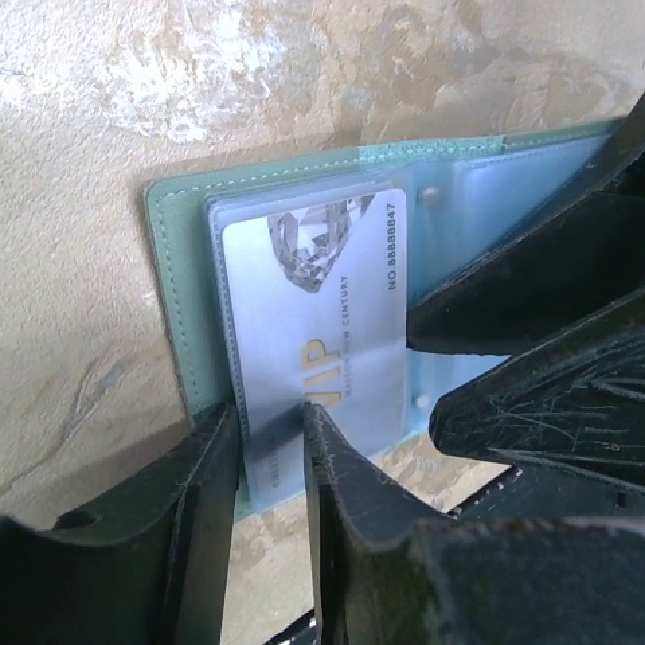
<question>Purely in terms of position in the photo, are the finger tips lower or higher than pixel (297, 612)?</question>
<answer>higher</answer>
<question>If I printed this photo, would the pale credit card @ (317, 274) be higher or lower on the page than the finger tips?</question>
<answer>higher</answer>
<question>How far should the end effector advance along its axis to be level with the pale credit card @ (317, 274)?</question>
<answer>about 2.4 centimetres</answer>
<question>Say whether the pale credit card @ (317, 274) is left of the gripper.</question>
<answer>no</answer>
